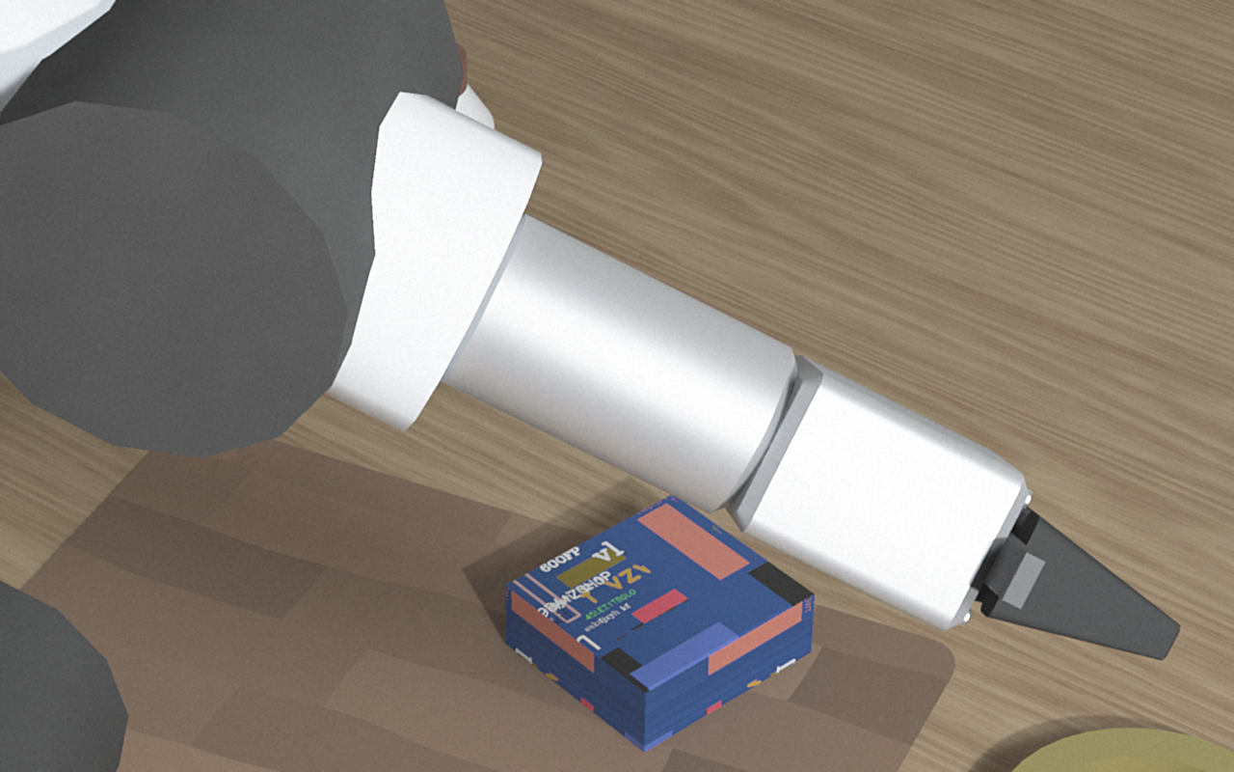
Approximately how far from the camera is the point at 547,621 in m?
1.161

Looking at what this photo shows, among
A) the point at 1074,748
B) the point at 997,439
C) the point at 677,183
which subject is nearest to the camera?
the point at 1074,748

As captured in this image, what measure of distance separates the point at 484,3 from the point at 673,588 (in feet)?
1.513

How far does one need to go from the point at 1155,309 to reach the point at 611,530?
0.944 feet

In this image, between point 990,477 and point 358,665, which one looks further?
point 358,665

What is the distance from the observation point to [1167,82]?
1502mm

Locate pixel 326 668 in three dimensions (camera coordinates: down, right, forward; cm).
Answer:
(9.9, -10.2, 117.9)

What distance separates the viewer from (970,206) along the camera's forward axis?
4.659ft

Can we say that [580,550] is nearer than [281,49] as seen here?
No

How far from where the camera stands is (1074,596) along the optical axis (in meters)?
0.817

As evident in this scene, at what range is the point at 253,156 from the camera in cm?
73.4

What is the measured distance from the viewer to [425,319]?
0.775m

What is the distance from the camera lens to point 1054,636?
3.934ft

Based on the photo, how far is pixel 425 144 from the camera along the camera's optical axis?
0.782 metres

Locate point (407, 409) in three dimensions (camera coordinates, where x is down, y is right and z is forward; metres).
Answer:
(0.006, -0.050, 0.792)

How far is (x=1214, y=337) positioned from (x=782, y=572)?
262mm

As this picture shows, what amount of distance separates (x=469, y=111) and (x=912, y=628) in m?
0.282

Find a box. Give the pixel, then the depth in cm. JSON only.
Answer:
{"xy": [658, 620], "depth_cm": 115.8}
